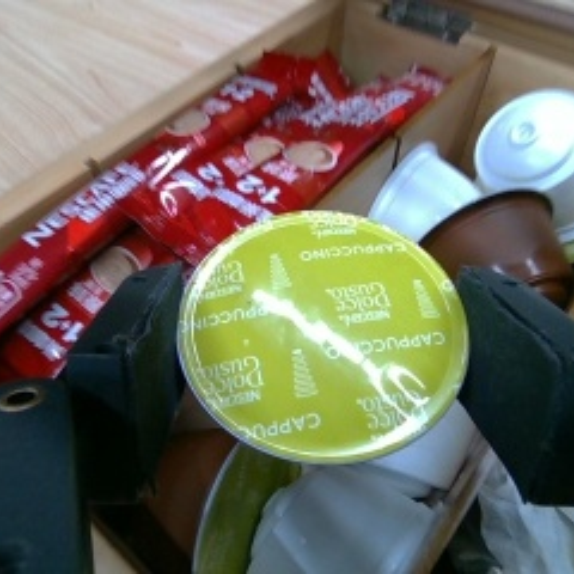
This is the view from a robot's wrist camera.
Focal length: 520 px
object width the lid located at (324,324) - 4.9 centimetres
